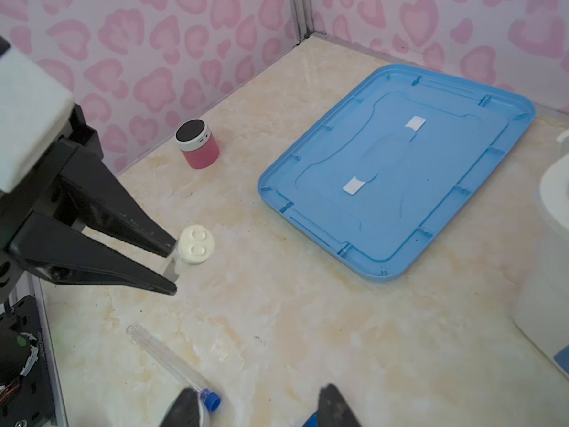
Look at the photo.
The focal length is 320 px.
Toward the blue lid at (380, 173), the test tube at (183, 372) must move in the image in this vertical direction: up.
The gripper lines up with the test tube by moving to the left.
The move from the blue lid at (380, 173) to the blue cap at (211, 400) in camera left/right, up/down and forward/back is 219 millimeters left, 237 millimeters down and 108 millimeters back.
